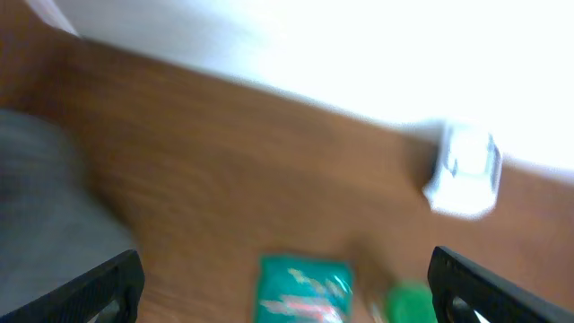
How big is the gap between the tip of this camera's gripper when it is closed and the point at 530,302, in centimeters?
6.3

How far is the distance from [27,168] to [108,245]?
19.7 cm

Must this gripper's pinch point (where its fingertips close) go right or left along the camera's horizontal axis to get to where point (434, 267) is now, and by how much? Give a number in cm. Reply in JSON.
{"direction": "right", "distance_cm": 4.8}

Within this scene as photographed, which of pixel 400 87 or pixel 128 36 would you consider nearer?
pixel 400 87

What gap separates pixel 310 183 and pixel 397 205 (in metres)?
0.16

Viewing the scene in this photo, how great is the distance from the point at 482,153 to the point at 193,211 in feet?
1.61

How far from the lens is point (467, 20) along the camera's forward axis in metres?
0.37

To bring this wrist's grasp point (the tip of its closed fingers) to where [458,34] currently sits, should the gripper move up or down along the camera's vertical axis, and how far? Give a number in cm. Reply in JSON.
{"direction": "up", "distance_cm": 20.5}

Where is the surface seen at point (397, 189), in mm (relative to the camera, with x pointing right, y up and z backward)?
(199, -50, -529)

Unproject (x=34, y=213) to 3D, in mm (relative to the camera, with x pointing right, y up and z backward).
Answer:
(-371, -75, -422)

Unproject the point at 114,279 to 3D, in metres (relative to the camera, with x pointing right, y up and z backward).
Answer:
(-0.048, -0.032, -0.079)

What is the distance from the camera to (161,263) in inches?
17.42

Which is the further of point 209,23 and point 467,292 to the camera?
point 209,23

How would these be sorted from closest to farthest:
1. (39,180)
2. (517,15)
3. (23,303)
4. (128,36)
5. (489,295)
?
(489,295) → (517,15) → (23,303) → (39,180) → (128,36)

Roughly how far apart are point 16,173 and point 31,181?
0.098ft

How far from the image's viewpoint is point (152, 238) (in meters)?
0.46

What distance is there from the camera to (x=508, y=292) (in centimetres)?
6.6

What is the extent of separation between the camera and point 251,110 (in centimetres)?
57.0

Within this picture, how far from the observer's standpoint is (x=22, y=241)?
40.6 centimetres

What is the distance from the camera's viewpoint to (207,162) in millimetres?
518

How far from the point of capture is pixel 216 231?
0.47 metres

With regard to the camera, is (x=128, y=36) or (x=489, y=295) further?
(x=128, y=36)

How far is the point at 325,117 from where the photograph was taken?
0.58 m

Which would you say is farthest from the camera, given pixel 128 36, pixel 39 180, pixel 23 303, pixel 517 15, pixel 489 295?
pixel 128 36

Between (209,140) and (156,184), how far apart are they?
11.9 centimetres

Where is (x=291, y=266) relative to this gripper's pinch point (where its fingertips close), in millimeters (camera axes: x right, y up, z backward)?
(5, -124, -343)

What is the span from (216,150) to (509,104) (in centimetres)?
49.8
